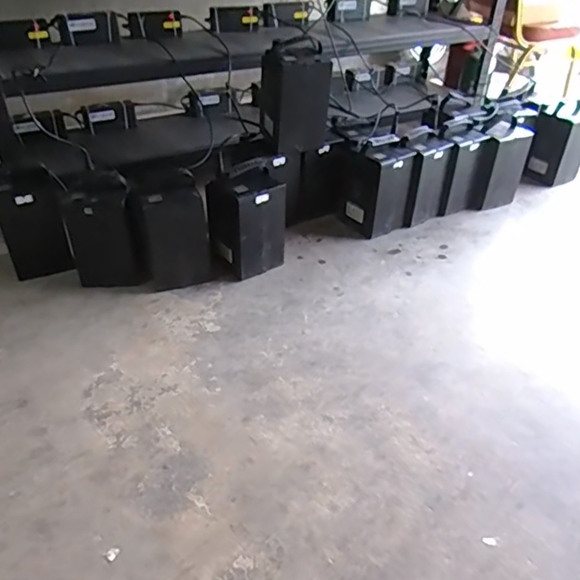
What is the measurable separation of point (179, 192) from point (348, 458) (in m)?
0.776

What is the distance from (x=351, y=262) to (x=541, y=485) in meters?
0.787

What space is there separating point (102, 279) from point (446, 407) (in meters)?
0.937

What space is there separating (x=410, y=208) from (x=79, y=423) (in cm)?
114.4

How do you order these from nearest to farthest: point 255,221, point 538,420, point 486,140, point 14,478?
point 14,478
point 538,420
point 255,221
point 486,140

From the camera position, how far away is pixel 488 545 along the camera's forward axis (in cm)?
90.6

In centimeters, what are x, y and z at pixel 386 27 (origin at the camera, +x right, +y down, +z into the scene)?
(39.1, -106.6, 215.9)

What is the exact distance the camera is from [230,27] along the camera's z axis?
6.317 ft

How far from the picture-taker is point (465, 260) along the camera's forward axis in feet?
5.344

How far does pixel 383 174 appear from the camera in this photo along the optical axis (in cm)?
157.6

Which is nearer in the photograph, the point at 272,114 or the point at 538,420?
the point at 538,420

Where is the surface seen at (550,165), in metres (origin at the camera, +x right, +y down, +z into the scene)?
(0.951, -0.453, 1.943)

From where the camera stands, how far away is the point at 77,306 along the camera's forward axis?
1400 mm

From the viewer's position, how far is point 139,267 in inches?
56.37

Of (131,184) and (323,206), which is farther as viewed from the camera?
(323,206)

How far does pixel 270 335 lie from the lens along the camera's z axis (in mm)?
1320

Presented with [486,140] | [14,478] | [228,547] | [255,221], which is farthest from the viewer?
[486,140]

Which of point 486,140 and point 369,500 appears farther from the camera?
point 486,140

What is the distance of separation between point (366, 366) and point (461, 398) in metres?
0.220

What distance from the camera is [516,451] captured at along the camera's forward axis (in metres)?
1.069

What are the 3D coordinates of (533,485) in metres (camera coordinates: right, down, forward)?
(0.461, 0.369, 1.005)

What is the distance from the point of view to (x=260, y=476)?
1.013 metres

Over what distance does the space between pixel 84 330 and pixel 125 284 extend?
0.568ft
